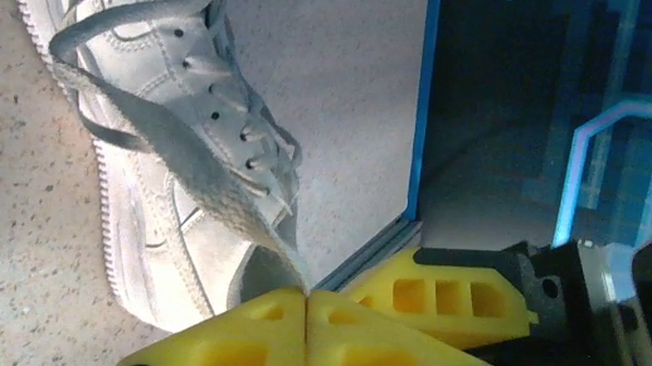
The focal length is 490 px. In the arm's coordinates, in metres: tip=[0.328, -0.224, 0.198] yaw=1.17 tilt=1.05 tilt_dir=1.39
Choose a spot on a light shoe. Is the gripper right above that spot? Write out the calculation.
Light shoe: pixel (137, 50)
Spot straight below the gripper: left of the picture
Gap right in the picture ≈ 0.070 m
Gap up in the picture ≈ 0.037 m
Picture right, in the arm's axes = (cos(yaw), sin(yaw)) = (cos(1.17), sin(1.17)) = (0.390, 0.921)
Picture up, in the arm's axes = (-sin(yaw), cos(yaw)) = (-0.921, 0.390)
Move = gap right × picture right + gap up × picture up = 0.070 × (0.390, 0.921) + 0.037 × (-0.921, 0.390) = (-0.007, 0.079) m
New position = tip + move = (0.328, -0.224) + (-0.007, 0.079) = (0.321, -0.145) m
Distance to move = √((-0.007)² + 0.079²) = 0.079 m
Lined up (within 0.02 m)? 0.079 ≥ 0.02, so no
